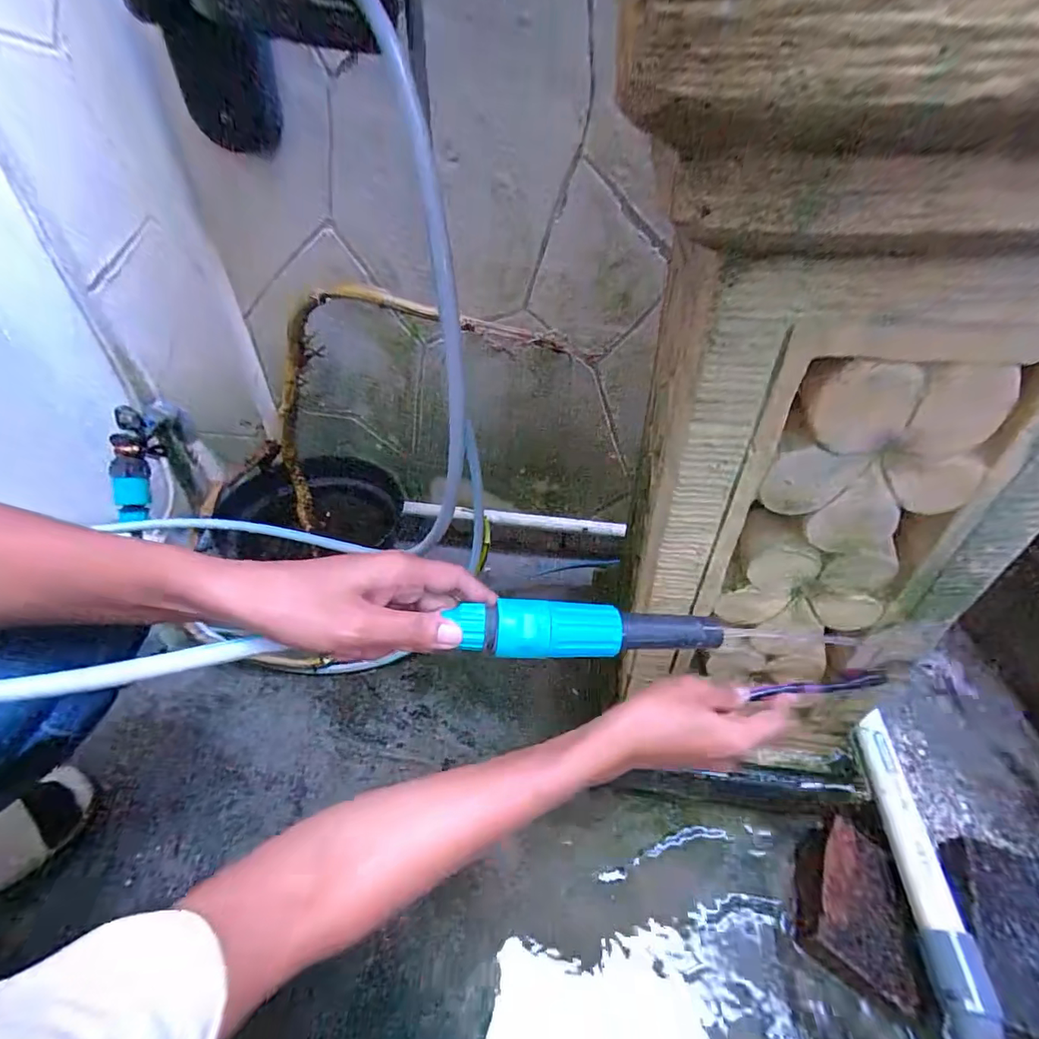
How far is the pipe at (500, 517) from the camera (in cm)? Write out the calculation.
Endpoints: (403, 507), (626, 531)
True size ~ 34.4 cm
Size in the image = sqrt((626 - 403)**2 + (531 - 507)**2) = 224 px
Focal length ~ 480 px
Distance = focal length * true size / size in the image = 480 * 34.4 / 224 = 73.7 cm
